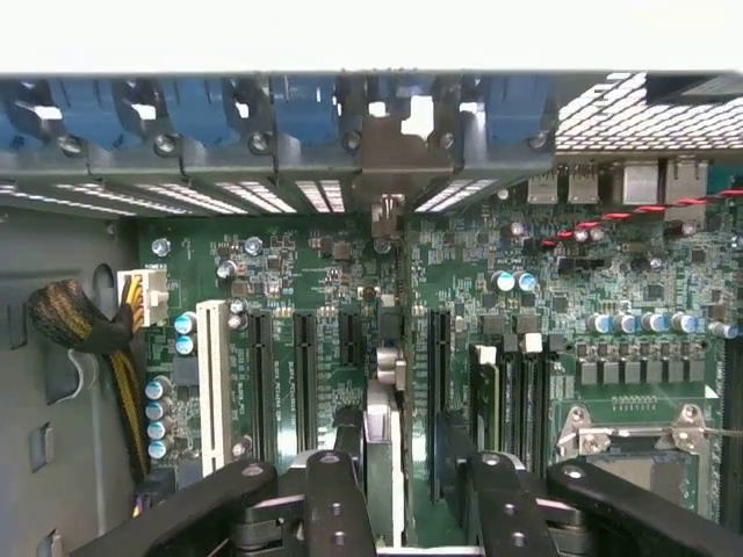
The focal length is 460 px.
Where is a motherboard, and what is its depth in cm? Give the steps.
Location: (569, 325)
Edges: (148, 395), (725, 343)
Size in the image = sqrt((725 - 148)^2 + (395 - 343)^2) = 579 px
True size: about 27.1 cm
Depth = focal length * true size / size in the image = 460 * 27.1 / 579 = 21.5 cm
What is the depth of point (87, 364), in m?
0.168
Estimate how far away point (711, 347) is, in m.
0.217
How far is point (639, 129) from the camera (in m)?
0.140
